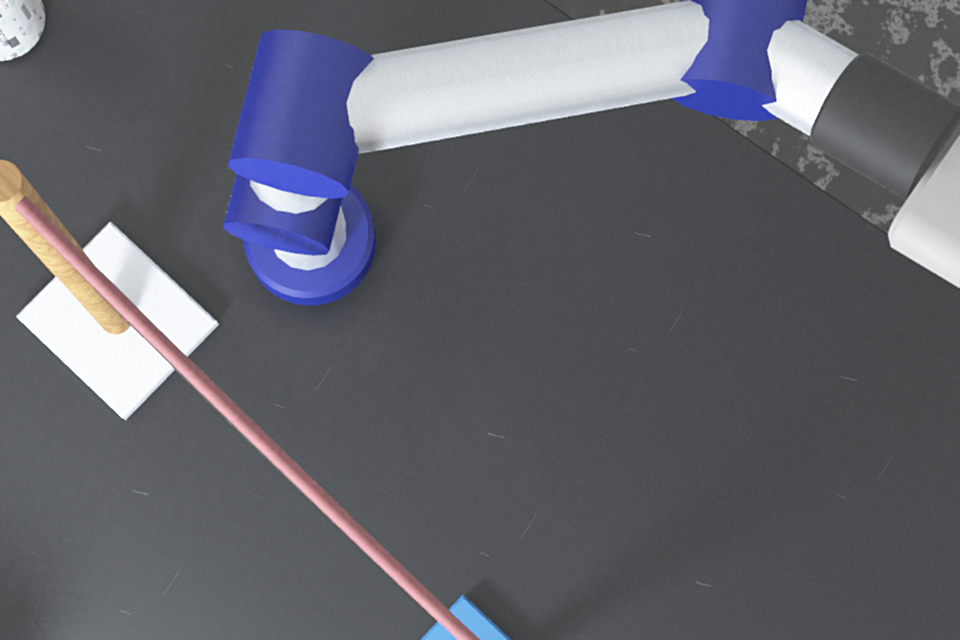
Question: Compare the depth of the spot at (340,60) and the spot at (192,342). Which is farther?
Answer: The spot at (192,342)

Question: What distance separates the spot at (349,30) from the camera? No need to be exact.
Answer: 1.8m

Question: The spot at (349,30) and the spot at (192,342): distance? No need to be exact.
Answer: 0.3m

Question: Estimate the true distance between the spot at (39,624) and the spot at (340,60). No need to be exact.
Answer: 0.5m

Question: Estimate the camera's range to the spot at (39,624). No need to be exact.
Answer: 1.7m

